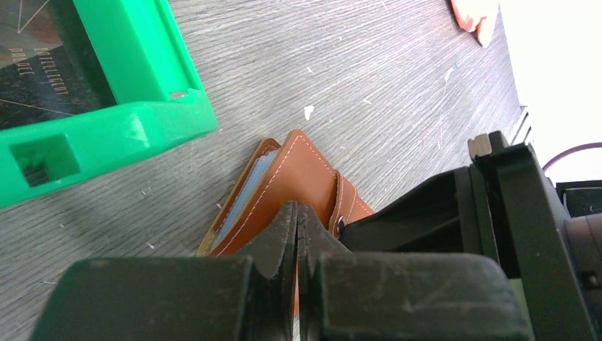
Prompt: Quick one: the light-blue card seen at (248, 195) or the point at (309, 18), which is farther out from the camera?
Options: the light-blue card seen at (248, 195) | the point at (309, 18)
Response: the point at (309, 18)

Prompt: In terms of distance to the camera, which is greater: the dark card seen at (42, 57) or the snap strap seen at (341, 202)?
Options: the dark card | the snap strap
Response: the snap strap

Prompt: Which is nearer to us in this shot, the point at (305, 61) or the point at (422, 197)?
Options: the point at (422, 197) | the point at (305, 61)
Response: the point at (422, 197)

